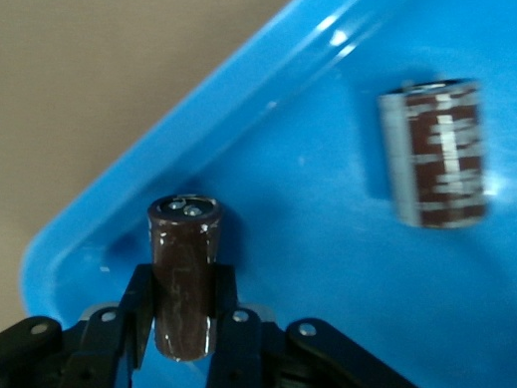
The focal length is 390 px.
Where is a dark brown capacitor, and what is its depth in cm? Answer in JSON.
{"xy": [183, 220], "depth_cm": 14.1}
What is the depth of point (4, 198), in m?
0.188
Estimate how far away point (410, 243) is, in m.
0.157
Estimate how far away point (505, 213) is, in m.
0.149
